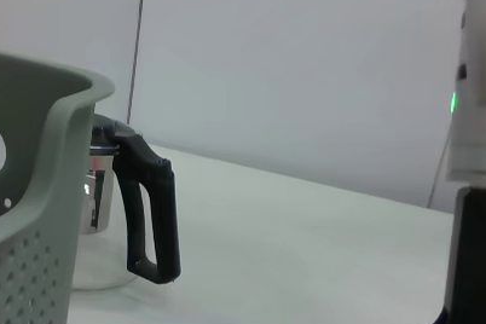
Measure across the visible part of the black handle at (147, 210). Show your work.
True span ≈ 11.7 cm
Endpoints: (129, 127), (164, 283)
Apparent span = √((164 - 129)² + (283 - 127)²) = 160 px
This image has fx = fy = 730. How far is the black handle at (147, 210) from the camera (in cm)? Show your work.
Depth = focal length · true span / apparent span = 730 · 11.7 / 160 = 53.4 cm
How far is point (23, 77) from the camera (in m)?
0.356
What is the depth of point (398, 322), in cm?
58.0
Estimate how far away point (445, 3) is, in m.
0.793
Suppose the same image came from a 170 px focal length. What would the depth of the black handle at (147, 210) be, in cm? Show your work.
Depth = focal length · true span / apparent span = 170 · 11.7 / 160 = 12.4 cm
